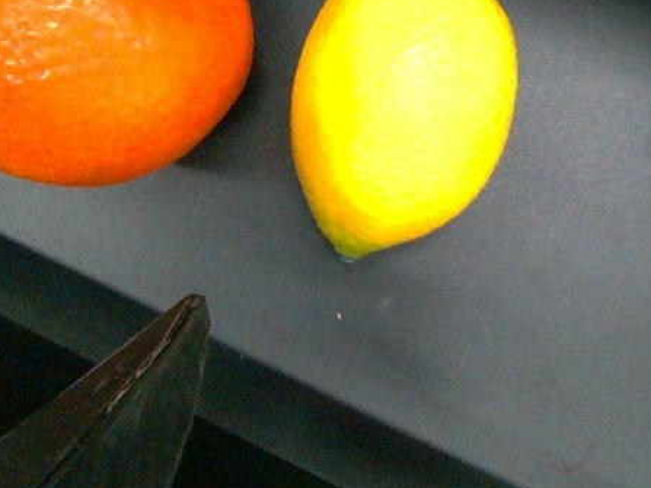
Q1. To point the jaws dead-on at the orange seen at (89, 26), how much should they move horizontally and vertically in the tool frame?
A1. 0.07 m to the left; 0.04 m up

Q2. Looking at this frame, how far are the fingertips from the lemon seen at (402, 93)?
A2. 0.06 m

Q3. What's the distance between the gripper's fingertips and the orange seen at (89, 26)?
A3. 0.09 m

